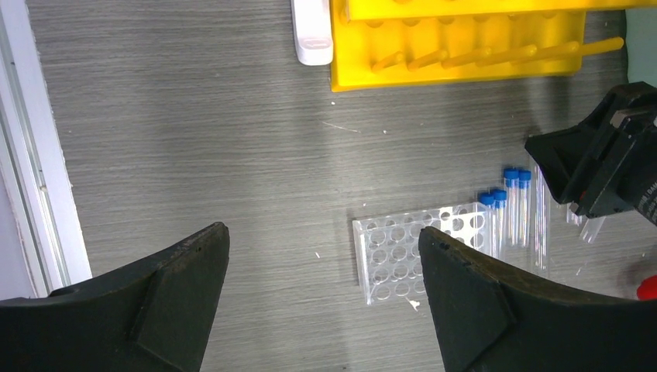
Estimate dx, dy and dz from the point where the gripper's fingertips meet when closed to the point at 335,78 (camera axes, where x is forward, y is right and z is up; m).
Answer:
(0.145, 0.009, 0.114)

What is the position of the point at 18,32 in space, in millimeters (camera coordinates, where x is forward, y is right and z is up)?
(273, -255, 128)

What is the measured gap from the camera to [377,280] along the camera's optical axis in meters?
0.346

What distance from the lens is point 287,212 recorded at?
1.068 feet

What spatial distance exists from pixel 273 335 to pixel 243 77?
262 mm

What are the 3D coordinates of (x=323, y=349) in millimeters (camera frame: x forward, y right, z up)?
(364, -5, -176)

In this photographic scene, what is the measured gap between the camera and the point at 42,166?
0.301 m

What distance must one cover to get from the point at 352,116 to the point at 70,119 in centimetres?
24.8

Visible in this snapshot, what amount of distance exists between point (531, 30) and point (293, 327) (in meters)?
0.366

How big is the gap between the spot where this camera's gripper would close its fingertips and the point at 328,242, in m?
0.191

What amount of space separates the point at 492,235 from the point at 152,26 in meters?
0.371

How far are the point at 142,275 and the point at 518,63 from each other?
0.339 meters

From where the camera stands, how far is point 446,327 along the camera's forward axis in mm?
114

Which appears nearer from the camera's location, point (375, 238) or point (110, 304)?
point (110, 304)

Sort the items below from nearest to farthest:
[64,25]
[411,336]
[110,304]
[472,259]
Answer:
[110,304] → [472,259] → [64,25] → [411,336]

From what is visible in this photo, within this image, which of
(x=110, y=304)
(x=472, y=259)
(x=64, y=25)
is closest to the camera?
(x=110, y=304)

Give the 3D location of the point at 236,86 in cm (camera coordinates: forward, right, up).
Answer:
(29.6, -8.1, 9.0)

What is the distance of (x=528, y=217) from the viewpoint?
0.352 m

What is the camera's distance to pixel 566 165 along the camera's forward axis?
272mm

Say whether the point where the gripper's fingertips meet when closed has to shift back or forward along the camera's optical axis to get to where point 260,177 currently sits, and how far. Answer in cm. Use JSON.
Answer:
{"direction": "forward", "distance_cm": 16.6}

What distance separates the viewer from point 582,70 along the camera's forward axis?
0.322 m

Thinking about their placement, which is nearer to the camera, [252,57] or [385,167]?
[252,57]

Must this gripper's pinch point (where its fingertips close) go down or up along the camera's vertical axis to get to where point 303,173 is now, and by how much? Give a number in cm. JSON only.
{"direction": "up", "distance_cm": 3.1}

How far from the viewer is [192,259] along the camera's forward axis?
10.8 cm

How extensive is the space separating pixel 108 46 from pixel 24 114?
9.9 cm

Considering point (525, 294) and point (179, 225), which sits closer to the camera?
point (525, 294)

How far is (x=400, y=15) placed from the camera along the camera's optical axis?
212 mm
